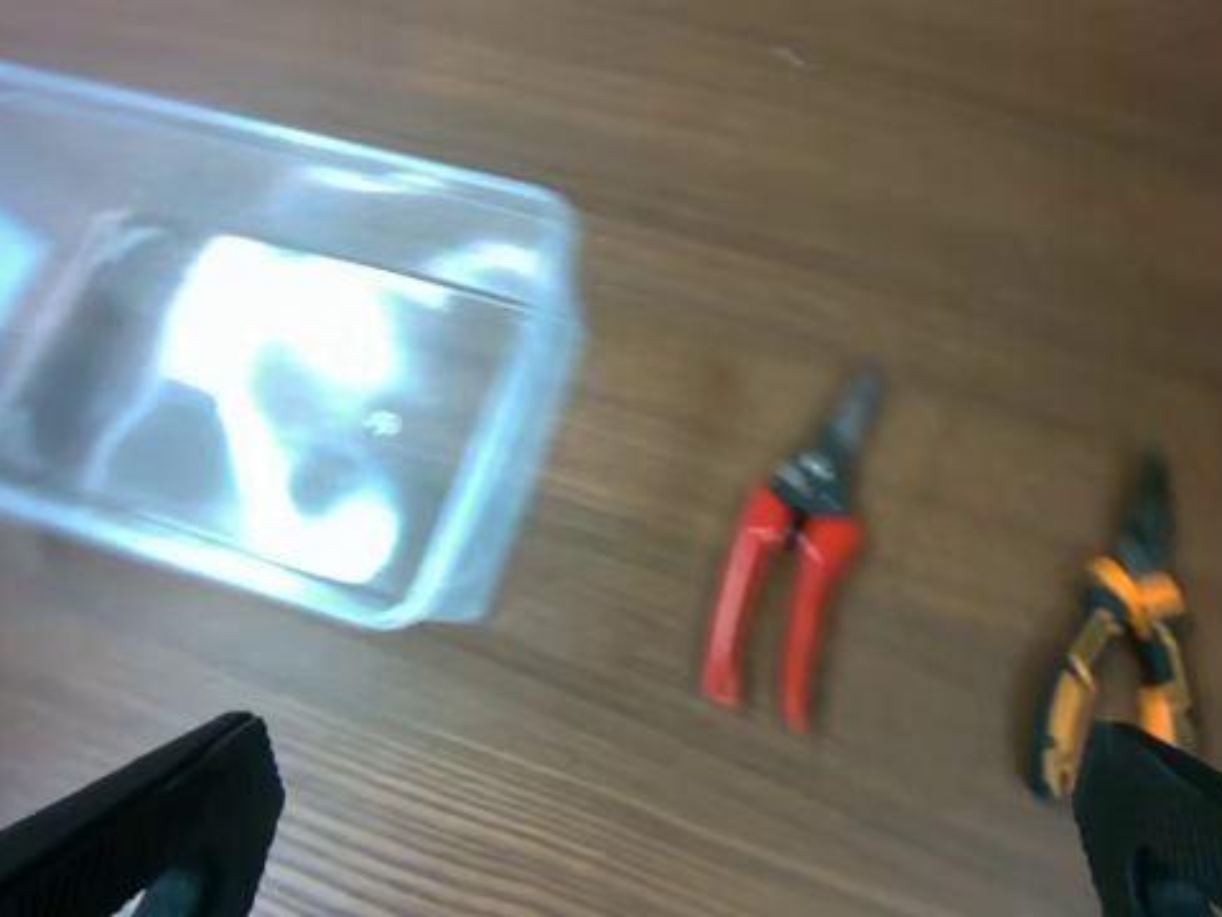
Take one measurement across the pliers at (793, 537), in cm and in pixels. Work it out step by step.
True span ≈ 5.3 cm
Edges: (740, 522), (853, 555)
Apparent span = √((853 − 740)² + (555 − 522)²) = 118 px
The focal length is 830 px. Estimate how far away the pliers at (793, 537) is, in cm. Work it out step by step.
Depth = focal length × true span ÷ apparent span = 830 × 5.3 ÷ 118 = 37.3 cm
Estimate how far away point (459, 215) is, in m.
0.358
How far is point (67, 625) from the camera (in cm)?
39.6
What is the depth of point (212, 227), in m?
0.453
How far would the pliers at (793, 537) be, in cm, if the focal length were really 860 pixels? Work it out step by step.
Depth = focal length × true span ÷ apparent span = 860 × 5.3 ÷ 118 = 38.6 cm
